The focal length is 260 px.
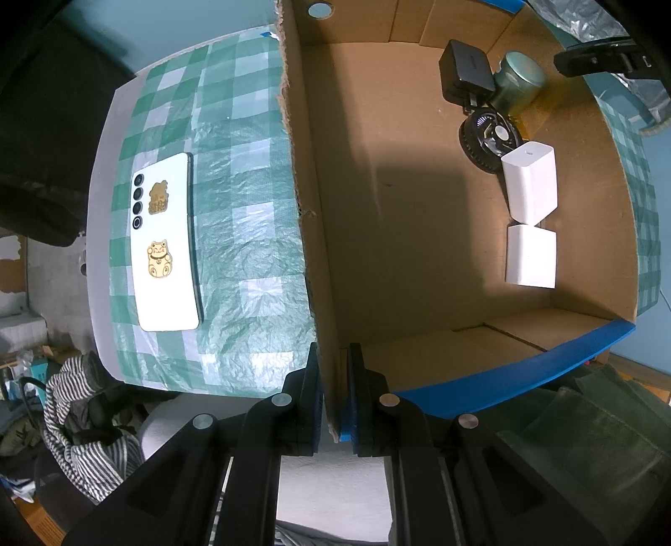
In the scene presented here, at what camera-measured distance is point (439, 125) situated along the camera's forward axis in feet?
0.607

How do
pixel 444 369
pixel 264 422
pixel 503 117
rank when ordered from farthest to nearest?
pixel 503 117, pixel 444 369, pixel 264 422

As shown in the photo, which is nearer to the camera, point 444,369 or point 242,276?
point 444,369

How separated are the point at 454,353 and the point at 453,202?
122 millimetres

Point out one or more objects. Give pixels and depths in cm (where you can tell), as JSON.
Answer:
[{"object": "power bank", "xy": [466, 69]}, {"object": "tin", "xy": [518, 82]}, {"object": "white phone", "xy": [166, 244], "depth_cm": 19.1}, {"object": "fan", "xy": [489, 137], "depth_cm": 15.8}, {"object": "cardboard box", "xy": [420, 235], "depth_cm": 19.2}]

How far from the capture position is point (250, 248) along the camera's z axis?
0.643 ft

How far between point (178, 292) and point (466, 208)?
10.05 inches

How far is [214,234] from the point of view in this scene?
19.5 cm

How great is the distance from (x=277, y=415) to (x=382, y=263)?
14.5cm

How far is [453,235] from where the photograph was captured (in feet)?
0.629

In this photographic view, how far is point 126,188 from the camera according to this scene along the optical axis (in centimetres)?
19.2

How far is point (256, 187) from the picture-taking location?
19.3 centimetres

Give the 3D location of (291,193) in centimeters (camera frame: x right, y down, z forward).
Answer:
(-3.4, -7.1, 19.3)

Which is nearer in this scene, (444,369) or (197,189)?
(444,369)

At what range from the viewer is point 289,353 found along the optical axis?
0.659ft

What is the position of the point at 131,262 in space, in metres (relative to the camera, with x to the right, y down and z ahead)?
(-0.195, -0.020, 0.192)

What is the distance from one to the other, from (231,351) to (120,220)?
184 mm

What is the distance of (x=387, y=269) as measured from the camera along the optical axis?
7.60 inches
